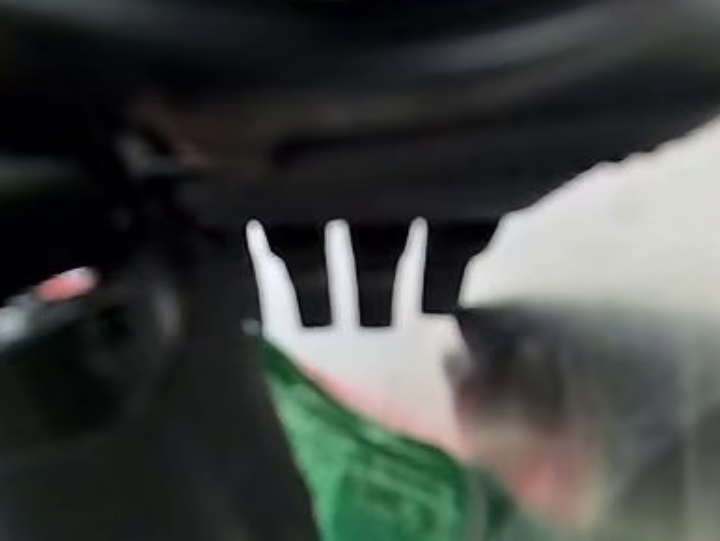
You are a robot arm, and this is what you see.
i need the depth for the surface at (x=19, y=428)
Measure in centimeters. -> Depth: 6.4 centimeters.
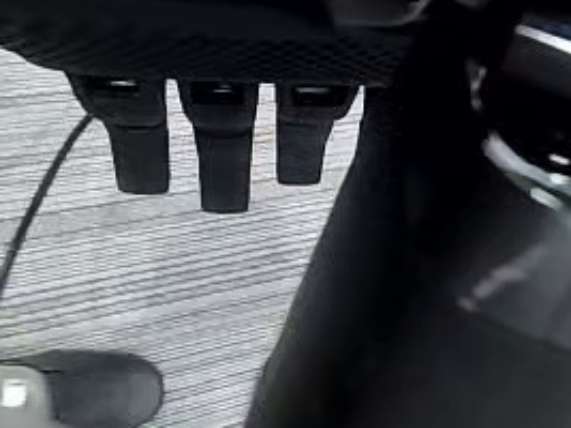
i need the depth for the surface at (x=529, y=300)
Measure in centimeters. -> Depth: 6.6 centimeters.
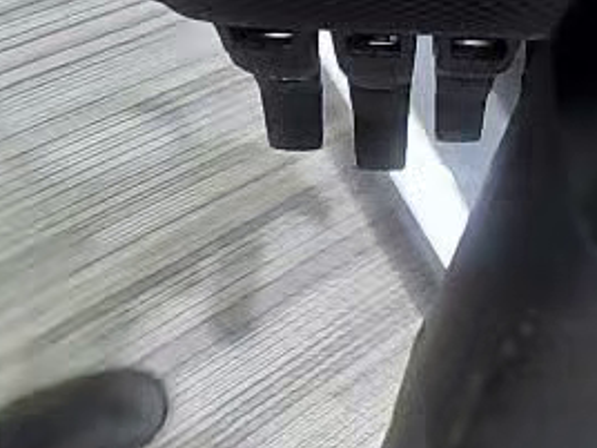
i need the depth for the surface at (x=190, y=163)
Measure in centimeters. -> Depth: 62.6 centimeters.
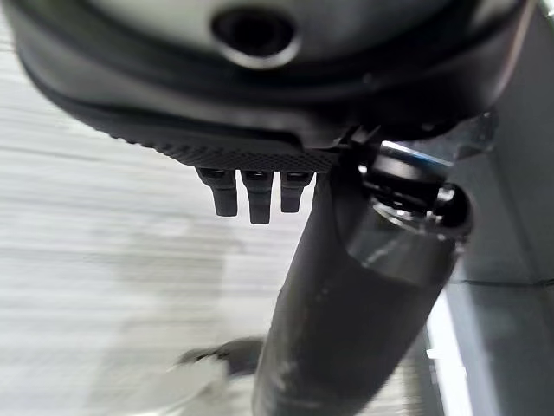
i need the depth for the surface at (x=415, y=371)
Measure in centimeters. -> Depth: 63.9 centimeters.
